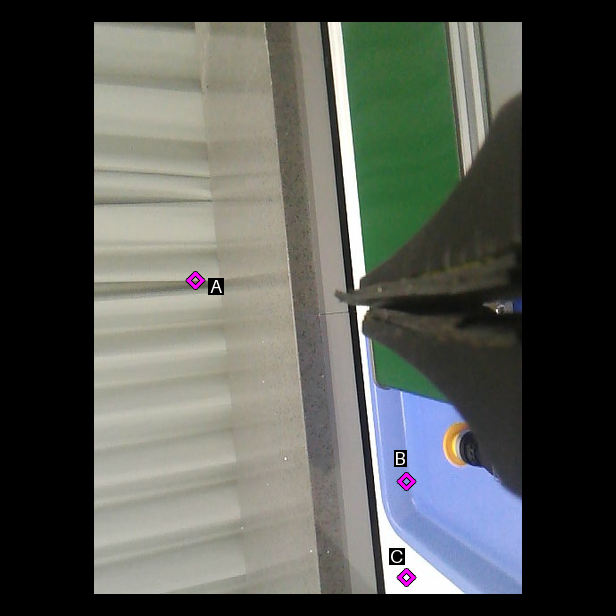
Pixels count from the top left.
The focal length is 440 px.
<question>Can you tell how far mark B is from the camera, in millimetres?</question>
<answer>about 521 millimeters</answer>
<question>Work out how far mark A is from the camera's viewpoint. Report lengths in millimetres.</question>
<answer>about 1168 millimeters</answer>
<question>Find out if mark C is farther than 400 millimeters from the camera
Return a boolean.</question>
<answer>true</answer>
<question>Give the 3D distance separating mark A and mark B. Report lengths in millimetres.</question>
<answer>about 804 millimeters</answer>
